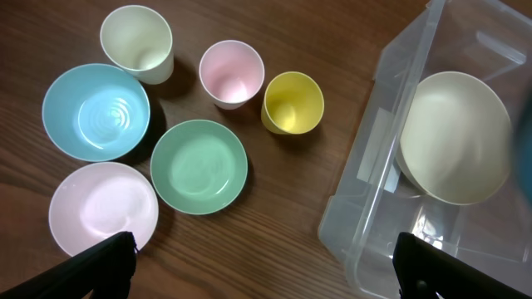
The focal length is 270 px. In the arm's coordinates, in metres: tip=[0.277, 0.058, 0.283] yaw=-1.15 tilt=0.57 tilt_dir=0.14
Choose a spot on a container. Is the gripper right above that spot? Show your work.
Container: pixel (468, 36)
Where the gripper would land: (229, 194)
Gap right in the picture ~ 0.326 m
Gap up in the picture ~ 0.222 m
Picture right, in the arm's axes = (cos(yaw), sin(yaw)) = (cos(-1.15), sin(-1.15)) = (0.408, -0.913)
Picture up, in the arm's axes = (-sin(yaw), cos(yaw)) = (0.913, 0.408)
Move = gap right * picture right + gap up * picture up = 0.326 * (0.408, -0.913) + 0.222 * (0.913, 0.408) = (0.336, -0.207) m
Goal = tip + move = (0.277, 0.058) + (0.336, -0.207) = (0.613, -0.149) m
Length of the move = sqrt(0.336**2 + (-0.207)**2) = 0.395 m
Lined up (within 0.02 m)? 0.395 >= 0.02, so no
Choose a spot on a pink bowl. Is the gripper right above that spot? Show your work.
Pink bowl: pixel (104, 204)
Where the gripper would land: (229, 194)
Gap right in the picture ~ -0.162 m
Gap up in the picture ~ -0.015 m
Picture right, in the arm's axes = (cos(yaw), sin(yaw)) = (cos(-1.15), sin(-1.15)) = (0.408, -0.913)
Picture up, in the arm's axes = (-sin(yaw), cos(yaw)) = (0.913, 0.408)
Move = gap right * picture right + gap up * picture up = -0.162 * (0.408, -0.913) + (-0.015) * (0.913, 0.408) = (-0.080, 0.142) m
Goal = tip + move = (0.277, 0.058) + (-0.080, 0.142) = (0.197, 0.200) m
Length of the move = sqrt((-0.080)**2 + 0.142**2) = 0.163 m
Lined up (within 0.02 m)? 0.163 >= 0.02, so no
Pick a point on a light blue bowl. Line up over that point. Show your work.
Light blue bowl: pixel (96, 103)
Where the gripper would land: (229, 194)
Gap right in the picture ~ -0.179 m
Gap up in the picture ~ 0.119 m
Picture right, in the arm's axes = (cos(yaw), sin(yaw)) = (cos(-1.15), sin(-1.15)) = (0.408, -0.913)
Picture up, in the arm's axes = (-sin(yaw), cos(yaw)) = (0.913, 0.408)
Move = gap right * picture right + gap up * picture up = -0.179 * (0.408, -0.913) + 0.119 * (0.913, 0.408) = (0.036, 0.212) m
Goal = tip + move = (0.277, 0.058) + (0.036, 0.212) = (0.313, 0.270) m
Length of the move = sqrt(0.036**2 + 0.212**2) = 0.215 m
Lined up to begin with (within 0.02 m)? 0.215 >= 0.02, so no
